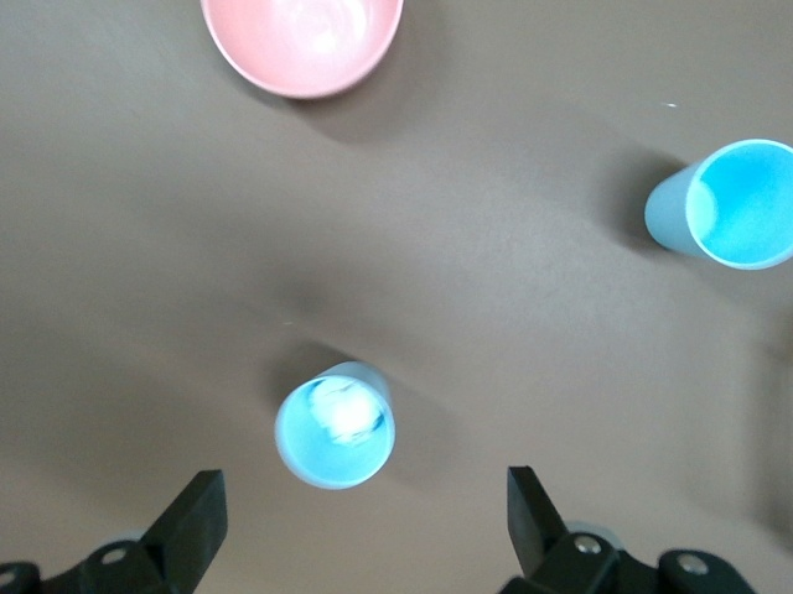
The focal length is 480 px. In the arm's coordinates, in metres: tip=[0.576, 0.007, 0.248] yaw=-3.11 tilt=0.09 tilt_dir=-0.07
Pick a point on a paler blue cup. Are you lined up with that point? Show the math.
Paler blue cup: at (335, 423)
Where the gripper would land: (408, 343)
Error right in the picture ≈ -0.056 m
Error up in the picture ≈ -0.058 m
Picture right, in the arm's axes = (cos(yaw), sin(yaw)) = (cos(-3.11), sin(-3.11)) = (-1.000, -0.032)
Picture up, in the arm's axes = (-sin(yaw), cos(yaw)) = (0.032, -1.000)
Move = error right × picture right + error up × picture up = -0.056 × (-1.000, -0.032) + (-0.058) × (0.032, -1.000) = (0.054, 0.060) m
Target = tip + move = (0.576, 0.007) + (0.054, 0.060) = (0.630, 0.067) m
Distance to move = √(0.054² + 0.060²) = 0.081 m
Lined up (within 0.02 m)? 0.081 ≥ 0.02, so no
